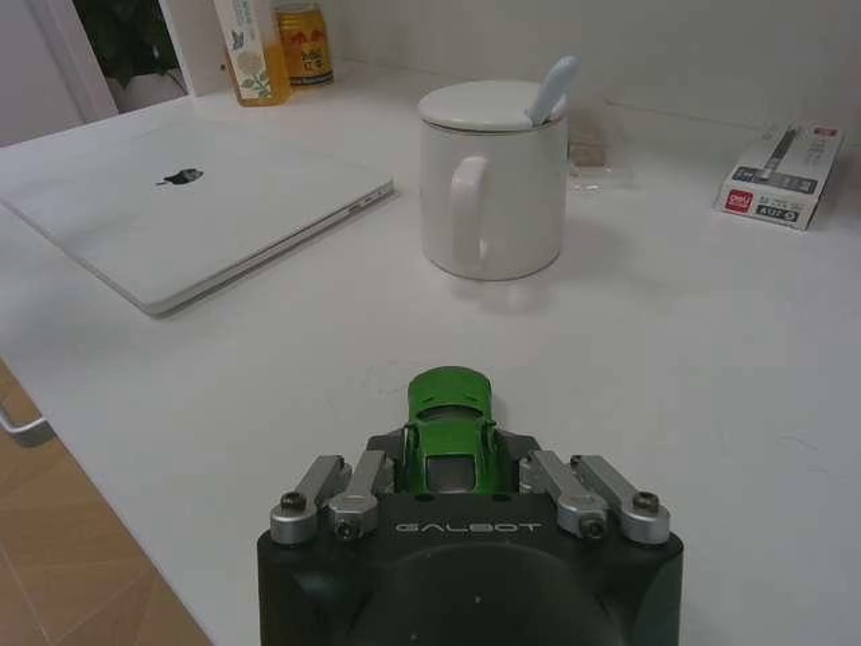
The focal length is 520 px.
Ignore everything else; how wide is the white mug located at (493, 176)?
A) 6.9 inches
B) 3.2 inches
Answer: B
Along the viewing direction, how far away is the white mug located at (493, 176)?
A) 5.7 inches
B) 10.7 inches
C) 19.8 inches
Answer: B
